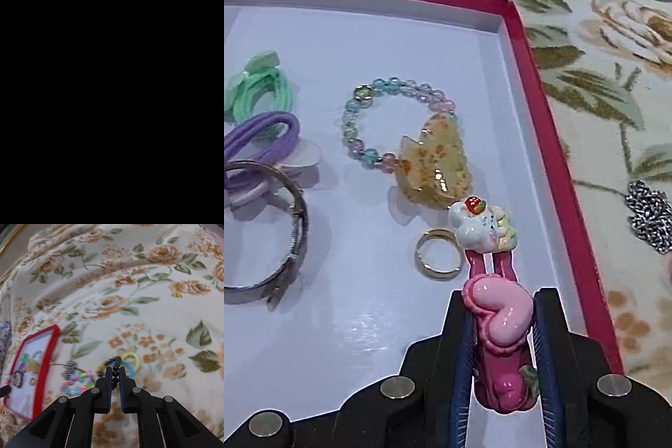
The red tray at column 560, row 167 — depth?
0.216 m from the camera.
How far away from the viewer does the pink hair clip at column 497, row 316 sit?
Somewhere near 0.112 m.
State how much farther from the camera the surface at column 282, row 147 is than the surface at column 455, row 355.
0.099 m farther.
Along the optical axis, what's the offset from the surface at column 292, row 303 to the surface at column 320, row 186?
The gap is 0.029 m.
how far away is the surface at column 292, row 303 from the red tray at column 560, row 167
Somewhere around 0.144 m.
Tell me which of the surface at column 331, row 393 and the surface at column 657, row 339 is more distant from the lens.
It's the surface at column 657, row 339.
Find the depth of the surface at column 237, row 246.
The depth is 0.182 m.
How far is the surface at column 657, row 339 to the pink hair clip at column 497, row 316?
Around 0.134 m.
